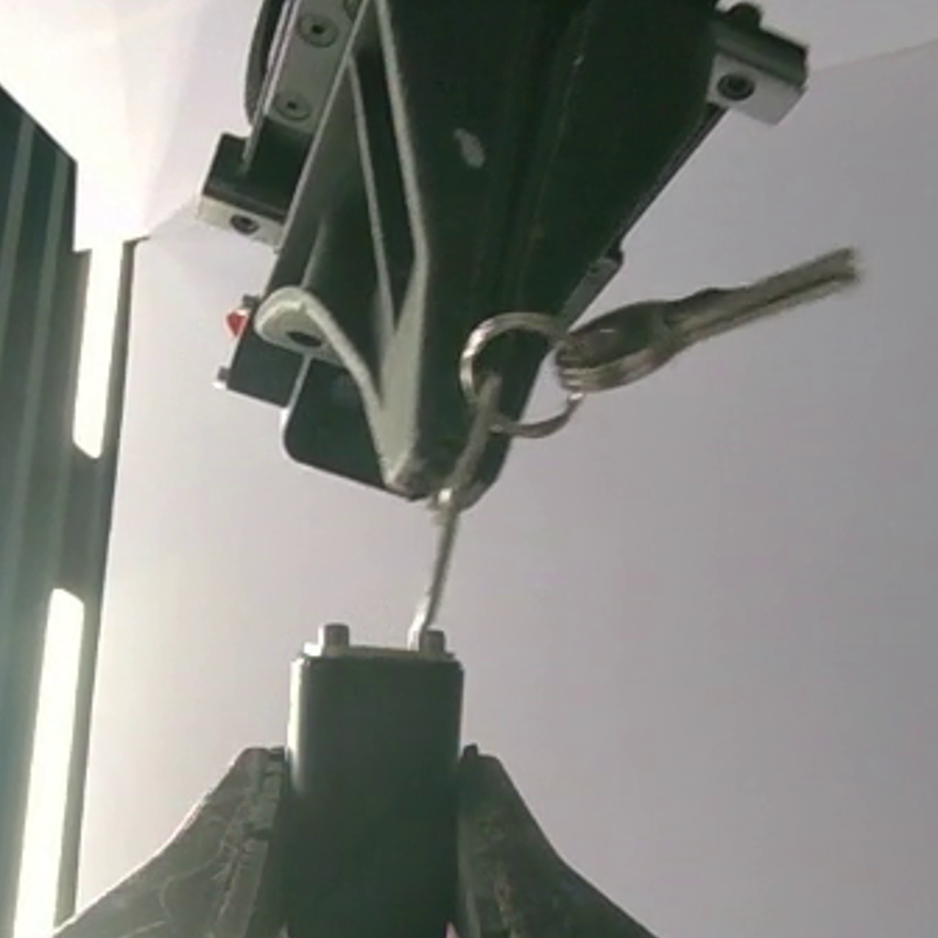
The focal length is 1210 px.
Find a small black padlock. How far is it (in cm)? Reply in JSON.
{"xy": [372, 716], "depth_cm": 12.7}
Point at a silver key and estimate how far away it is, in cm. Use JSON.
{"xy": [629, 344], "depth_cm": 14.9}
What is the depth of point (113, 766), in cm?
96.3
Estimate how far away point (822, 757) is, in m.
0.779
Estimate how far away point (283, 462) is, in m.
1.023
